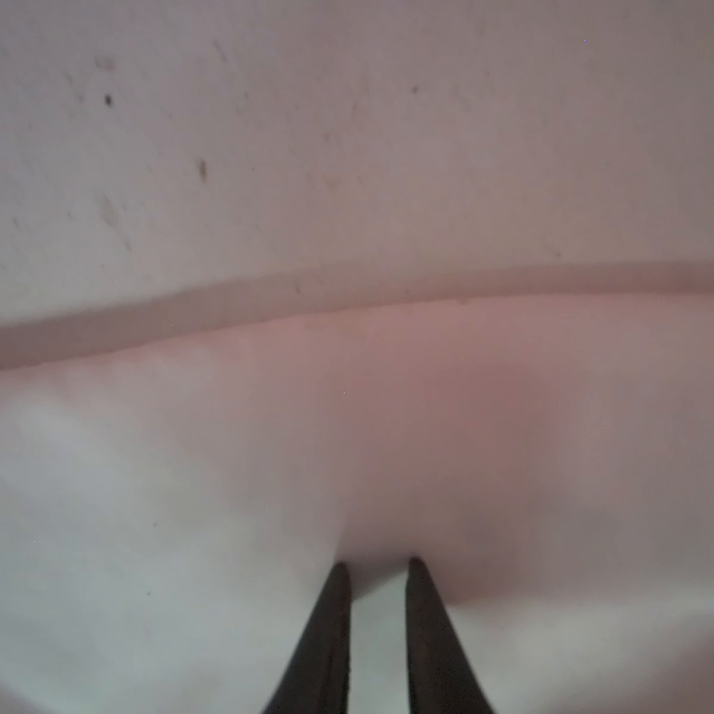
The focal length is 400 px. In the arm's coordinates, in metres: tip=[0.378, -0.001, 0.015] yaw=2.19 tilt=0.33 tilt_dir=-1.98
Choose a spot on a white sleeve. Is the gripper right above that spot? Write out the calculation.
White sleeve: at (137, 525)
Spot straight below the gripper: (391, 579)
Error right in the picture ≈ -0.063 m
Error up in the picture ≈ 0.010 m
Picture right, in the arm's axes = (cos(yaw), sin(yaw)) = (cos(2.19), sin(2.19)) = (-0.580, 0.814)
Picture up, in the arm's axes = (-sin(yaw), cos(yaw)) = (-0.814, -0.580)
Move = error right × picture right + error up × picture up = -0.063 × (-0.580, 0.814) + 0.010 × (-0.814, -0.580) = (0.028, -0.057) m
Goal = tip + move = (0.378, -0.001) + (0.028, -0.057) = (0.406, -0.058) m
Length of the move = √(0.028² + (-0.057)²) = 0.064 m
Lined up (within 0.02 m)? 0.064 ≥ 0.02, so no
